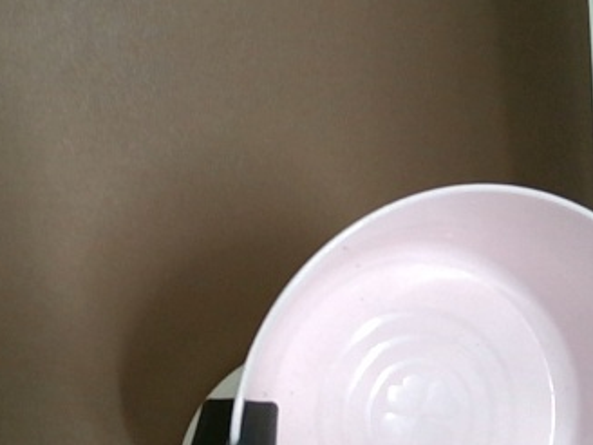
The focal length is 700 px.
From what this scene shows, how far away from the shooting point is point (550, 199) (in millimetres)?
174

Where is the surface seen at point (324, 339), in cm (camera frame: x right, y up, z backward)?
(0.8, -3.3, -20.4)

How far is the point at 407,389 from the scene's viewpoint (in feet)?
0.686

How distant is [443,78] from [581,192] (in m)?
0.096

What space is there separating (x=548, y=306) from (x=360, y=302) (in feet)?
0.179

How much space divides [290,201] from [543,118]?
132 millimetres

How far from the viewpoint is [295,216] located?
288 millimetres

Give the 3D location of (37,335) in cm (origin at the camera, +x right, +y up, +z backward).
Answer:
(-9.5, -4.1, -25.6)

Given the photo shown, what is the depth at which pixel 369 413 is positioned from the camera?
0.681 feet

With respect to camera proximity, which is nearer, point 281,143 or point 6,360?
point 6,360

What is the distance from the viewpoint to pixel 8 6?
0.778ft

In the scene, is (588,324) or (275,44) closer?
(588,324)

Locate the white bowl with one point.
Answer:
[422,369]

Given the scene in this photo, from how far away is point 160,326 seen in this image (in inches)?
10.73

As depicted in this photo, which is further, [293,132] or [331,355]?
[293,132]

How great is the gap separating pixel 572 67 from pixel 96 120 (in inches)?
8.74

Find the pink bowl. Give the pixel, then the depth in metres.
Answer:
(494, 395), 0.212 metres

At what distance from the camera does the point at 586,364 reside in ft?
0.678

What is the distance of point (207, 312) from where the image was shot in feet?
0.915
